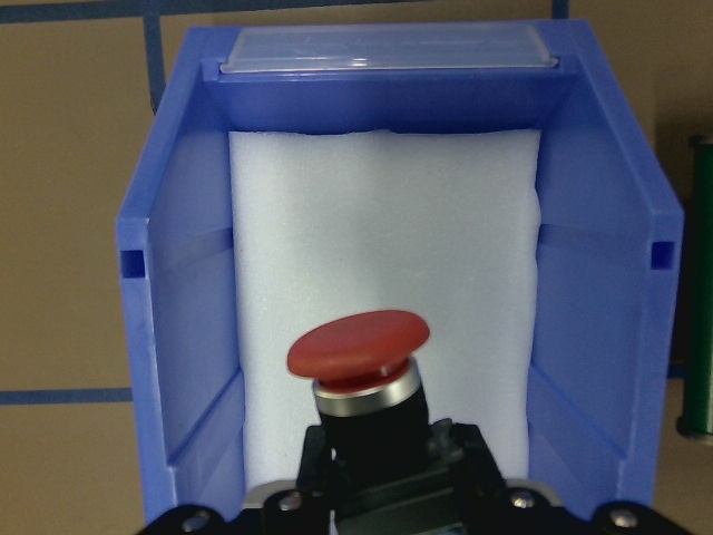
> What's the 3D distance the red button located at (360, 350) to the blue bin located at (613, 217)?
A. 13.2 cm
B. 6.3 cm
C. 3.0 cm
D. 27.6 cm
A
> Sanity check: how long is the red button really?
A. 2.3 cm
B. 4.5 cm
B
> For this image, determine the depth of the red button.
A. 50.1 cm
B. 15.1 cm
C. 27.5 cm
B
